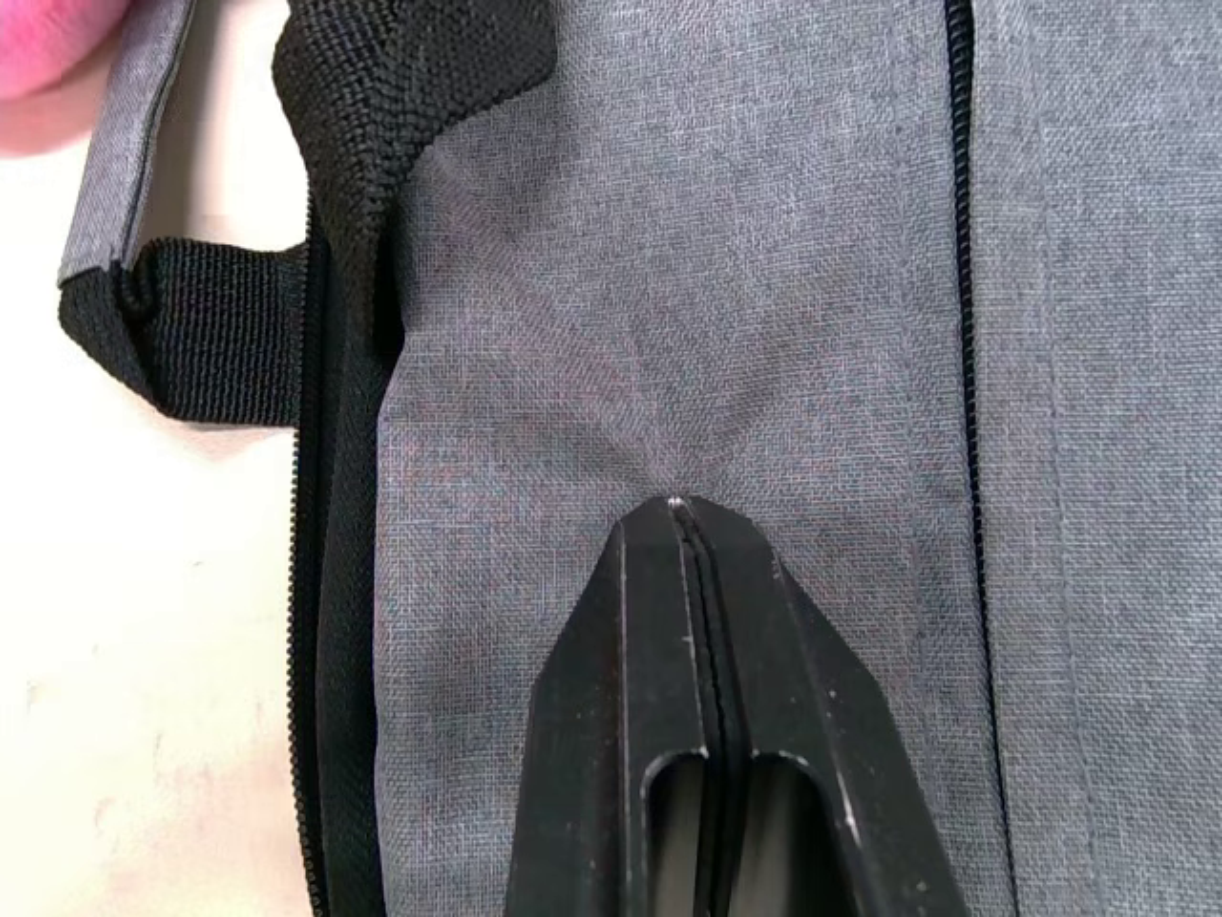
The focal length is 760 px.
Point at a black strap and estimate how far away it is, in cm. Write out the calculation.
Location: (197, 329)
Edges: (176, 417), (184, 242)
Apparent span = sqrt((184 - 176)^2 + (417 - 242)^2) = 175 px
True span ≈ 2.7 cm
Distance from the camera = focal length * true span / apparent span = 760 * 2.7 / 175 = 11.7 cm
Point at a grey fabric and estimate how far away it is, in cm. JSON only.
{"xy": [104, 234], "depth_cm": 11.0}
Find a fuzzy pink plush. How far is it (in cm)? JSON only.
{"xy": [48, 37], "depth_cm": 11.9}
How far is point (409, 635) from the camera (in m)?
0.10
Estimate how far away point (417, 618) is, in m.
0.10
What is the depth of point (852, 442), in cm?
9.4
